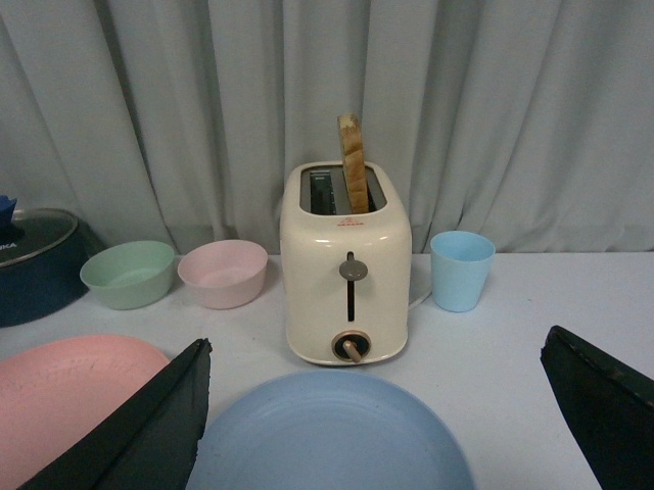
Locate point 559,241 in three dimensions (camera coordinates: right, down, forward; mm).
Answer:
(349, -13, 607)

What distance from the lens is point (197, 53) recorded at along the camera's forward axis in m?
0.468

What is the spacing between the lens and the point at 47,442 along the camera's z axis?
1.174ft

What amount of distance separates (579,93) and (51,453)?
667 millimetres

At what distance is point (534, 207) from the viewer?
56.5cm

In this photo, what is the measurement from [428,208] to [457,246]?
0.077m

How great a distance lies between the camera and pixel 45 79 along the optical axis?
0.471m

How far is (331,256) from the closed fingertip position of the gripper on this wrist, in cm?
26.0

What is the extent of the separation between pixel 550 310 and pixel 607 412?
1.589 feet

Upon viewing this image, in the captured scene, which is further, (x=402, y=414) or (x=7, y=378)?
(x=7, y=378)

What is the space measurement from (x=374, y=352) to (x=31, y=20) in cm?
51.1

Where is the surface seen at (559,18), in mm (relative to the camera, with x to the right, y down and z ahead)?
(251, -250, 436)

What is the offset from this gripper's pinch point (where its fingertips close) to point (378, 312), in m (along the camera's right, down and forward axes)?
(0.041, 0.038, 0.292)

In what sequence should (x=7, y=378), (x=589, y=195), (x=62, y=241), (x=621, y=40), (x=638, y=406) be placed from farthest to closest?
1. (x=589, y=195)
2. (x=62, y=241)
3. (x=621, y=40)
4. (x=7, y=378)
5. (x=638, y=406)

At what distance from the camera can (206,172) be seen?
21.00 inches

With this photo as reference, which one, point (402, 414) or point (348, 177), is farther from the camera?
point (348, 177)

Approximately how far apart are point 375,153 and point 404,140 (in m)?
0.038

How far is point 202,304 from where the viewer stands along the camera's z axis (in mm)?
521

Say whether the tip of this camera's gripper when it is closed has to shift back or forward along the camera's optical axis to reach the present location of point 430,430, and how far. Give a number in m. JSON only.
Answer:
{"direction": "forward", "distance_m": 0.239}

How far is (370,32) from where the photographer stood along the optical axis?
436 mm

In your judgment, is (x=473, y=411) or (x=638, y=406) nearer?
(x=638, y=406)

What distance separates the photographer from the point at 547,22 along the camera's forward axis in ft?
1.409

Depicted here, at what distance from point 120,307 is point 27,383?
0.450 ft

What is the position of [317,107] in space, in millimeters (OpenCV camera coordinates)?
(-12, -173, 493)

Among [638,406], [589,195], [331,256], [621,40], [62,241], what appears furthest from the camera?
[589,195]

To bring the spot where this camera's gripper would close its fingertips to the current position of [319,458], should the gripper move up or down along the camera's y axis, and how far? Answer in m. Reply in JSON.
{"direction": "down", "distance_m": 0.152}

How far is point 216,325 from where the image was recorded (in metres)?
0.498
